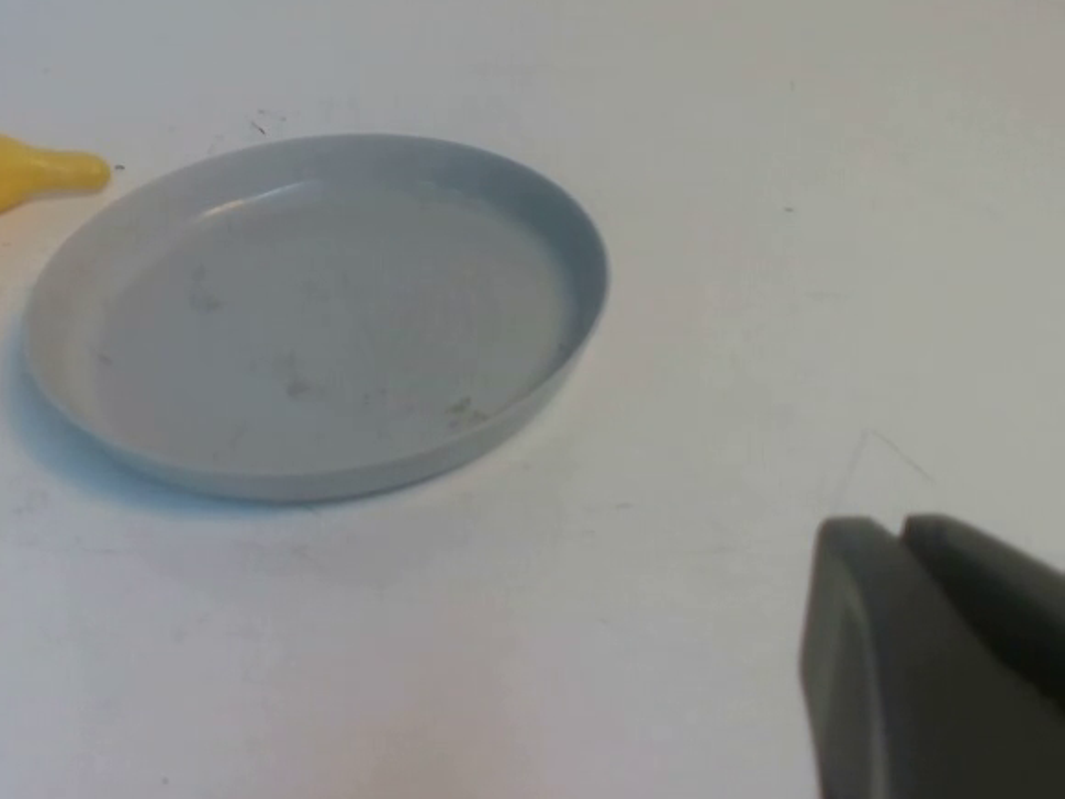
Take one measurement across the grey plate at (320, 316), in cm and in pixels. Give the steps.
Actual size ≈ 18.0 cm
Edge pixels: (26, 347), (605, 289)
Size in pixels = √((605 - 26)² + (347 - 289)²) = 582 px
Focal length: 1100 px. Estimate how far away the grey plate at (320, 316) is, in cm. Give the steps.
Depth = focal length × actual size / size in pixels = 1100 × 18.0 / 582 = 34.0 cm
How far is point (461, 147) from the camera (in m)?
0.411
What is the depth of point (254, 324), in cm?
36.2
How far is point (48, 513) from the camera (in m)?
0.306
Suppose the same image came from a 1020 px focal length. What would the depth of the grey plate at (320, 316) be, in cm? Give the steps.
Depth = focal length × actual size / size in pixels = 1020 × 18.0 / 582 = 31.5 cm
